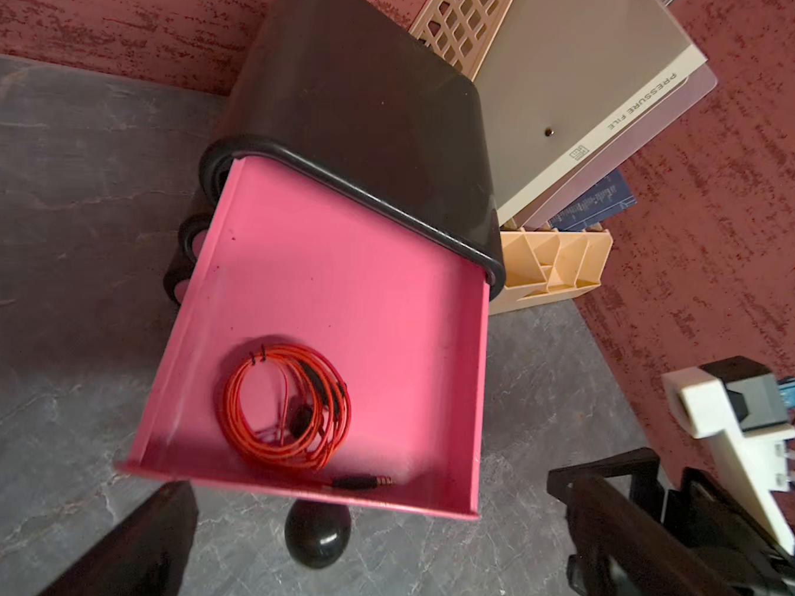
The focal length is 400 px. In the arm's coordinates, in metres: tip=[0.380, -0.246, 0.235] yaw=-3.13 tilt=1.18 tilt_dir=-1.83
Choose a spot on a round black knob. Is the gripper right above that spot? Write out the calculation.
Round black knob: at (316, 534)
Spot straight below the gripper: (187, 550)
Gap right in the image ~ 0.028 m
Gap up in the image ~ 0.000 m
Image right, in the arm's axes = (cos(yaw), sin(yaw)) = (cos(-3.13), sin(-3.13)) = (-1.000, -0.012)
Image up, in the arm's axes = (-sin(yaw), cos(yaw)) = (0.012, -1.000)
Move = gap right * image right + gap up * image up = 0.028 * (-1.000, -0.012) + 0.000 * (0.012, -1.000) = (-0.028, 0.000) m
New position = tip + move = (0.380, -0.246) + (-0.028, 0.000) = (0.352, -0.246) m
Length of the move = sqrt((-0.028)**2 + 0.000**2) = 0.028 m
Lined up (within 0.02 m)? 0.028 >= 0.02, so no
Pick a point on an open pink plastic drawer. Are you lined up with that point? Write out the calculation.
Open pink plastic drawer: at (359, 265)
Spot straight below the gripper: (187, 550)
Gap right in the image ~ 0.039 m
Gap up in the image ~ 0.137 m
Image right, in the arm's axes = (cos(yaw), sin(yaw)) = (cos(-3.13), sin(-3.13)) = (-1.000, -0.012)
Image up, in the arm's axes = (-sin(yaw), cos(yaw)) = (0.012, -1.000)
Move = gap right * image right + gap up * image up = 0.039 * (-1.000, -0.012) + 0.137 * (0.012, -1.000) = (-0.037, -0.137) m
New position = tip + move = (0.380, -0.246) + (-0.037, -0.137) = (0.343, -0.383) m
Length of the move = sqrt((-0.037)**2 + (-0.137)**2) = 0.142 m
Lined up (within 0.02 m)? 0.142 >= 0.02, so no
